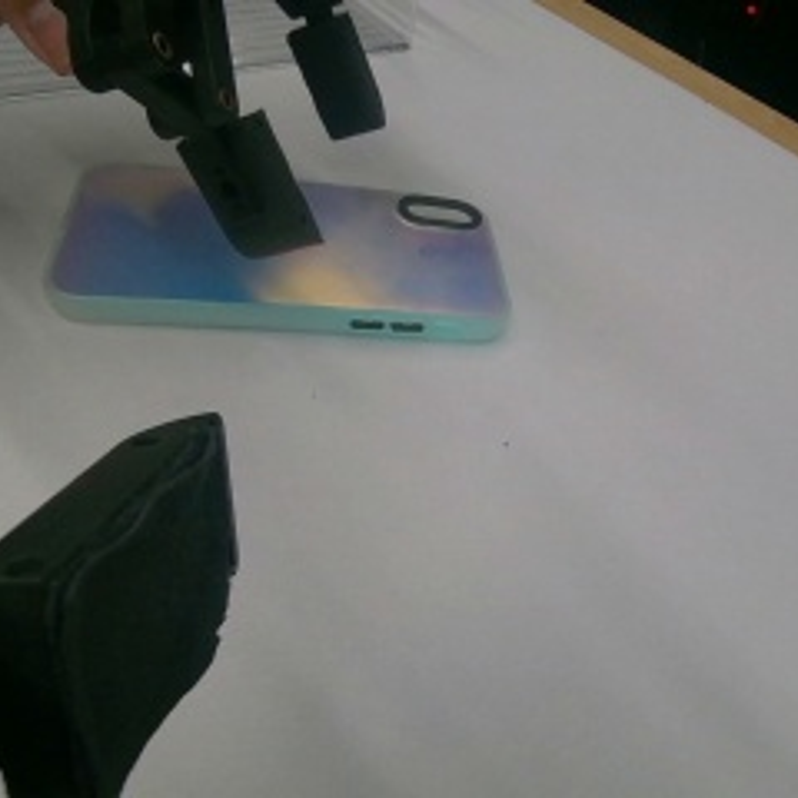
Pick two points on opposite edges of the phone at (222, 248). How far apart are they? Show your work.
Actual span ≈ 14.7 cm
Endpoints: (60, 240), (498, 264)
Apparent span = sqrt((498 - 60)^2 + (264 - 240)^2) = 439 px
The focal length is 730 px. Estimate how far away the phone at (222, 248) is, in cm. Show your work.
Depth = focal length * actual span / apparent span = 730 * 14.7 / 439 = 24.4 cm
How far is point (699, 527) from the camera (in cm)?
21.5
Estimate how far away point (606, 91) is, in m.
0.413
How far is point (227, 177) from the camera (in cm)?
19.4
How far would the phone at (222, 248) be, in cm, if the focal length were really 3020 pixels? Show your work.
Depth = focal length * actual span / apparent span = 3020 * 14.7 / 439 = 101.1 cm
